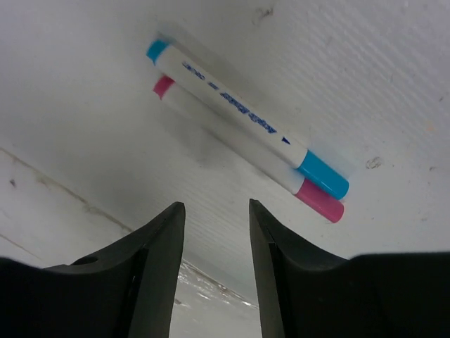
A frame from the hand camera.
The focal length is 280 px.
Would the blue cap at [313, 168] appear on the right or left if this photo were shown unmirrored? right
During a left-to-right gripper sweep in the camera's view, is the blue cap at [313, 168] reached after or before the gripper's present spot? after
